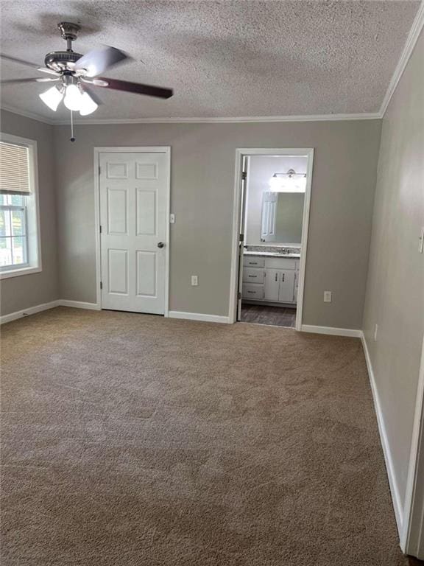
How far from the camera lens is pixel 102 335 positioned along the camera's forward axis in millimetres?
4059

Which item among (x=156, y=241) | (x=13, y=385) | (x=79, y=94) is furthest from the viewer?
(x=156, y=241)

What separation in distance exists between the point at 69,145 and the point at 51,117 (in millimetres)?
366

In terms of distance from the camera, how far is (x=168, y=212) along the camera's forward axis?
4.61 m

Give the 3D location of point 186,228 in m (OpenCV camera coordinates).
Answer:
(-0.31, -0.67, 4.60)

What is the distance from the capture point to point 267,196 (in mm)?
6078

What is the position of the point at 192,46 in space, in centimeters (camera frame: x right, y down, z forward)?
(-13, -153, 245)

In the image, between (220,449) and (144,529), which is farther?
(220,449)

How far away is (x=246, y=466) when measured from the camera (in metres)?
2.02

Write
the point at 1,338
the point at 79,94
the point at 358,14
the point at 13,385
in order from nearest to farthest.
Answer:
1. the point at 358,14
2. the point at 79,94
3. the point at 13,385
4. the point at 1,338

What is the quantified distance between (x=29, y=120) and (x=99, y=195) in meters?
1.14

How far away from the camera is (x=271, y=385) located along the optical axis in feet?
9.80

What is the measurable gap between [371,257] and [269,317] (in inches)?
66.2

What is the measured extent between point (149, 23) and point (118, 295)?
3.40m

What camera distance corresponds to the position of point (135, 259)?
4.86m

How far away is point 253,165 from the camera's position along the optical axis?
6074 millimetres

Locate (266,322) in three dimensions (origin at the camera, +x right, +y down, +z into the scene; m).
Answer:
(0.70, 0.50, 4.83)

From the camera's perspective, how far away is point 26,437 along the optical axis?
222 centimetres

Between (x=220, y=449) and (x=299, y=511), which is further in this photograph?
(x=220, y=449)

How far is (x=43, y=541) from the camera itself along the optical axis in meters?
1.54

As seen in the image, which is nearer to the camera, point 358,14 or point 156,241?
point 358,14

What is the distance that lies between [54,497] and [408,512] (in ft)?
5.10

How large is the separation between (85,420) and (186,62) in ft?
8.37
